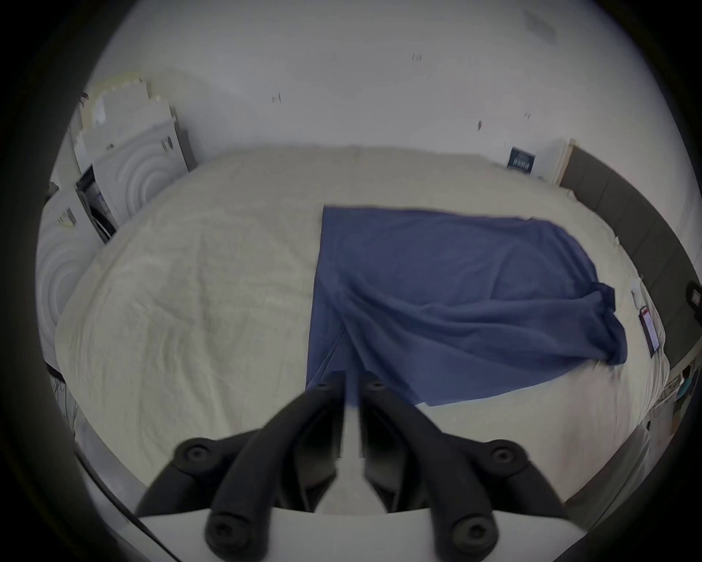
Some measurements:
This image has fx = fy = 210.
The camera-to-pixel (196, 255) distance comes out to 0.224 m.
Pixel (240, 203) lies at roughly 0.278 m from the camera.
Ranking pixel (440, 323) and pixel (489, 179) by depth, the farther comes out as pixel (489, 179).
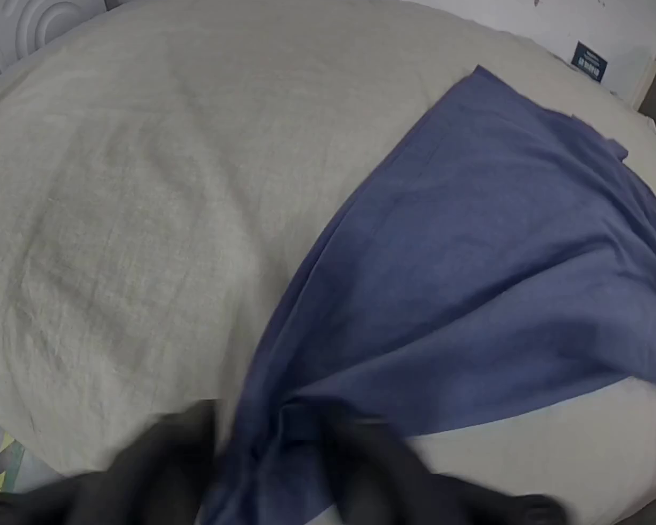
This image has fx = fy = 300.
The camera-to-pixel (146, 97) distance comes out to 0.216 m.
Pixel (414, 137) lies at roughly 0.229 m from the camera.
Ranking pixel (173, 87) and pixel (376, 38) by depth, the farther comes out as pixel (376, 38).
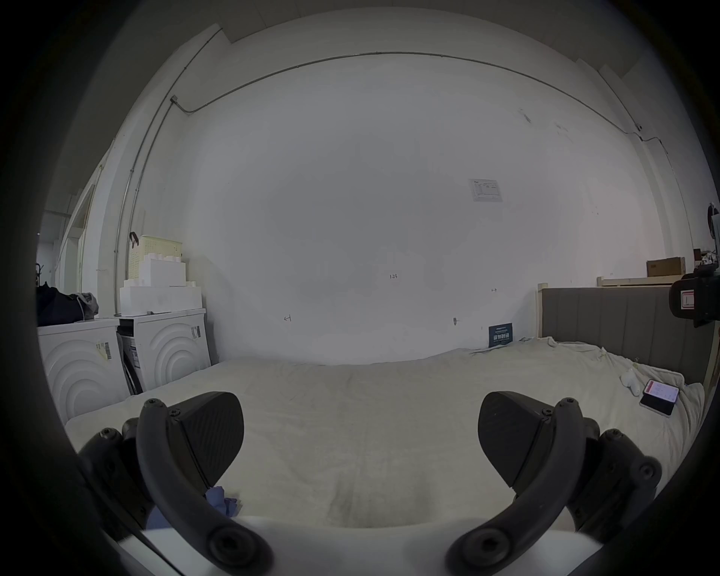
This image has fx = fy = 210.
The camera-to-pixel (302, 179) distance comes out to 1.235 m.
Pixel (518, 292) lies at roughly 1.098 m from the camera.
